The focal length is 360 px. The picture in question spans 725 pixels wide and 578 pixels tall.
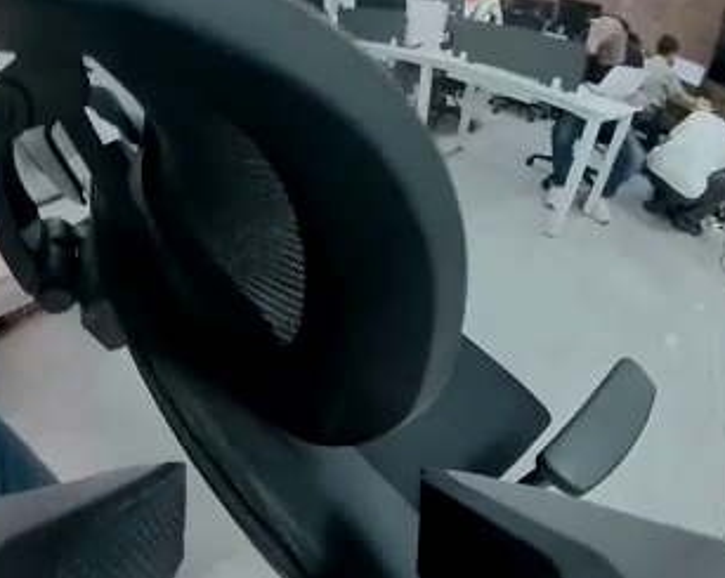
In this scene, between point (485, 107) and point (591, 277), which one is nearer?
point (591, 277)

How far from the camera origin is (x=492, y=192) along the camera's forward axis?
7.745ft

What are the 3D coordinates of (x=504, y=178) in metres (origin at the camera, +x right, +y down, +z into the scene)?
(1.039, -0.799, 2.522)

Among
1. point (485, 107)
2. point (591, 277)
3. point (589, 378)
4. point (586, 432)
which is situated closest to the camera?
point (586, 432)

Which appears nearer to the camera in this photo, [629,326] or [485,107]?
[629,326]

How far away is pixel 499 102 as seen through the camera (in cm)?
375.8

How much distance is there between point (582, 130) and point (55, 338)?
3053mm

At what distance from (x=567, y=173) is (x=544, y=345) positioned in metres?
1.246

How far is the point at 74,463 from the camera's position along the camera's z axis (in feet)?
3.144

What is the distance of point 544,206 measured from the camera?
2.285m

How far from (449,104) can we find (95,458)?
367.1 cm

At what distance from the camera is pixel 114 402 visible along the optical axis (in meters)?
1.145

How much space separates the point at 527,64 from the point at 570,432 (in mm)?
1893

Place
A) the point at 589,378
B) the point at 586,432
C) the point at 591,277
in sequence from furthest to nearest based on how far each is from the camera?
the point at 591,277 → the point at 589,378 → the point at 586,432

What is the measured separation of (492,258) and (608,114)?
913 mm

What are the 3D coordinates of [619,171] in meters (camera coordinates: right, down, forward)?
(1.631, -0.733, 2.017)

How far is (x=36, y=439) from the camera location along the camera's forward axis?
38.62 inches

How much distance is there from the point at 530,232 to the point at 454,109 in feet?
5.772

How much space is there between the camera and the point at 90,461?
0.978m

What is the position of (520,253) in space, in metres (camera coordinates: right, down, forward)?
(0.869, -0.195, 1.926)

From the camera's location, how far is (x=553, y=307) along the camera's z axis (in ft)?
5.452

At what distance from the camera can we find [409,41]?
2.158 meters

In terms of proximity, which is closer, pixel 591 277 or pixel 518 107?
pixel 591 277
